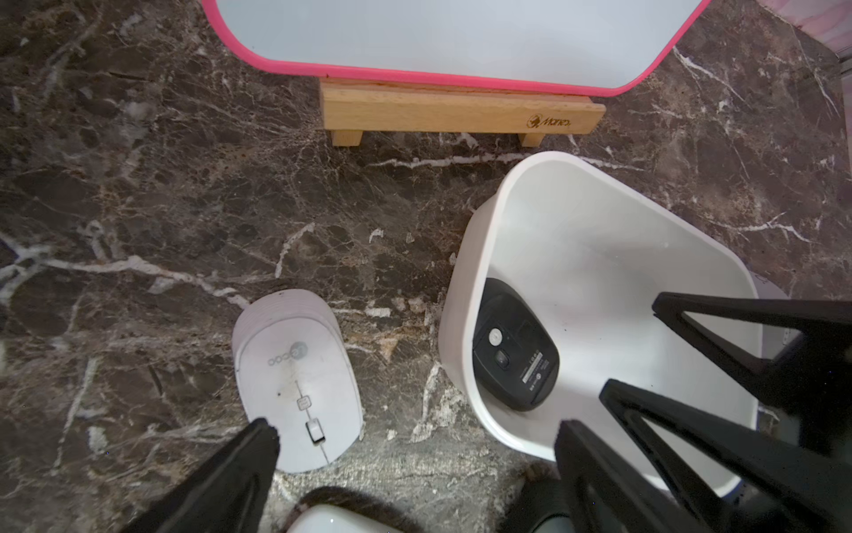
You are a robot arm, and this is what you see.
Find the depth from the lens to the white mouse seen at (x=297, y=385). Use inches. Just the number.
6.2
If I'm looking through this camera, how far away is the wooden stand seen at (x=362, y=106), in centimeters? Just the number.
15.5
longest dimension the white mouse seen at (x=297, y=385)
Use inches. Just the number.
3.8
